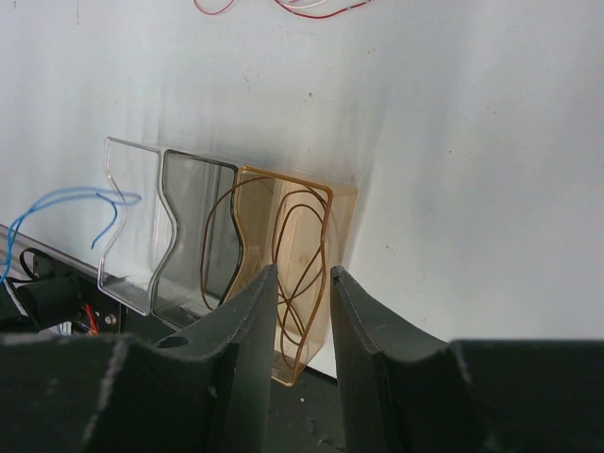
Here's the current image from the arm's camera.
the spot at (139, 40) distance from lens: 40 cm
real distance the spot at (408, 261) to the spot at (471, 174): 8 cm
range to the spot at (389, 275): 31 cm
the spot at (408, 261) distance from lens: 30 cm
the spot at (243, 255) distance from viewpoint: 32 cm
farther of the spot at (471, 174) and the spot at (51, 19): the spot at (51, 19)
